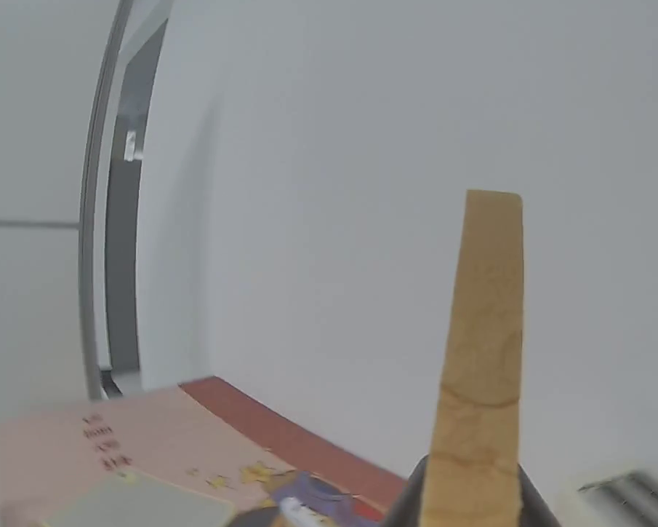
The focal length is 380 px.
| the spot at (193, 454) distance from lens | 0.701 m |
| the spot at (202, 526) vs the spot at (282, 66) nearer camera | the spot at (202, 526) |
| depth to the spot at (361, 252) | 0.668 m |
| nearest to cam (the spot at (238, 434)|the spot at (595, 132)) | the spot at (595, 132) |
